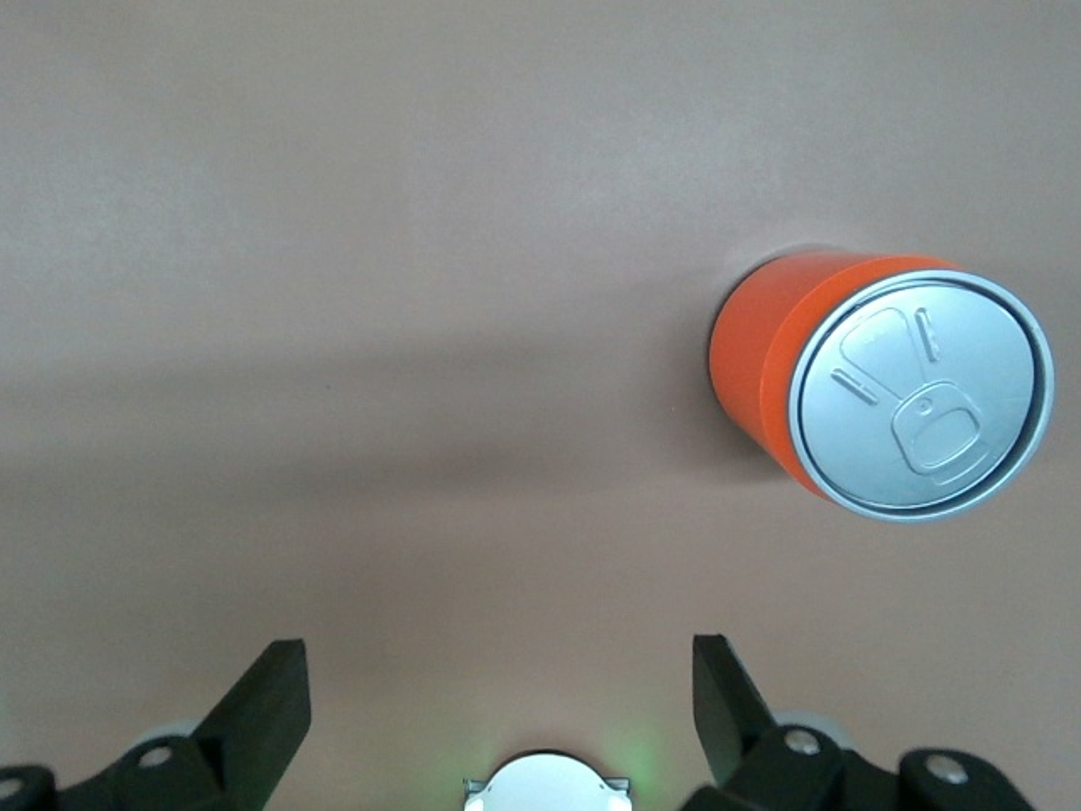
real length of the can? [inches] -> Around 9.6 inches
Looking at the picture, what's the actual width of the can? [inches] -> Around 6.4 inches
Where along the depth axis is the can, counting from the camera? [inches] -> Around 15.9 inches
